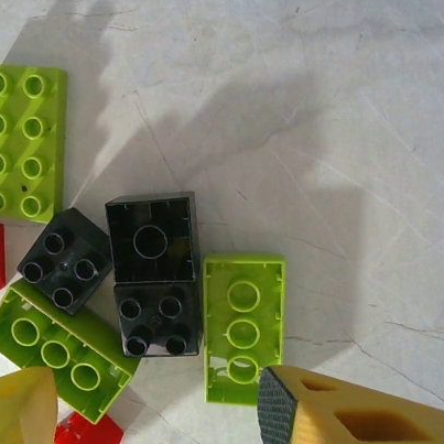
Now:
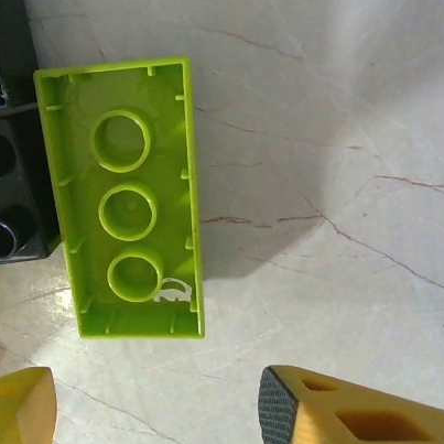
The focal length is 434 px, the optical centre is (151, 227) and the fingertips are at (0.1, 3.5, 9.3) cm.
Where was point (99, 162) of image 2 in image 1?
[231, 306]
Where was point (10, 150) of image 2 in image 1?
[185, 297]
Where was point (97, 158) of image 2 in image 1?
[230, 303]
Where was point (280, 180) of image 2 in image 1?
[328, 319]
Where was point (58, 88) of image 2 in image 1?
[214, 267]
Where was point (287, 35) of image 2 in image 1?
[336, 245]
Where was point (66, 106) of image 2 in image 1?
[216, 276]
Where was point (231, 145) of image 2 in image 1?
[301, 298]
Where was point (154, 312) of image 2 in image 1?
[250, 390]
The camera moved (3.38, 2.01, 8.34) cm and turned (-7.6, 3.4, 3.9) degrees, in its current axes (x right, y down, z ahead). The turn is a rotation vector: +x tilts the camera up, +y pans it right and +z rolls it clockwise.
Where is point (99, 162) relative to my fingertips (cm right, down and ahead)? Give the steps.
In image 1: (231, 306)
Lens distortion: small
Without the rotation = (231, 306) rotated by (7.6, -3.4, -3.9) degrees = (207, 243)
Shift in x = 207 - 99 = 108 px
Pixels from centre = 207 - 151 = 56 px
Depth = (focal length × move right - pixels from centre × move ahead) / shift = (434 × 3.38 - 56 × 8.34) / 108 = (1466.92 - 467.04) / 108 = 999.88 / 108 = 9.3 cm
Right of the camera = (x - centre x) × depth / focal length = (99 - 151) × 9.3 / 434 = -1.1 cm
Down from the camera = (y - centre y) × depth / focal length = (162 - 227) × 9.3 / 434 = -1.4 cm
From the fingertips = (right, down, depth) - fingertips = (-1.1, -1.4, 9.3) - (0.1, 3.5, 9.3) = (-1.2, -4.9, 0.0) cm
Between the fingers? no
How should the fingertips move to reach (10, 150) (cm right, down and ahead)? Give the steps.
In image 1: (185, 297)
Lens distortion: small
Without the rotation = (185, 297) rotated by (7.6, -3.4, -3.9) degrees = (162, 237)
Shift in x = 162 - 10 = 152 px
Pixels from centre = 162 - 151 = 11 px
Depth = (focal length × move right - pixels from centre × move ahead) / shift = (434 × 3.38 - 11 × 8.34) / 152 = (1466.92 - 91.74) / 152 = 1375.18 / 152 = 9.0 cm
Right of the camera = (x - centre x) × depth / focal length = (10 - 151) × 9.0 / 434 = -2.9 cm
Down from the camera = (y - centre y) × depth / focal length = (150 - 227) × 9.0 / 434 = -1.6 cm
From the fingertips = (right, down, depth) - fingertips = (-2.9, -1.6, 9.0) - (0.1, 3.5, 9.3) = (-3.0, -5.1, -0.3) cm
Between the fingers? no
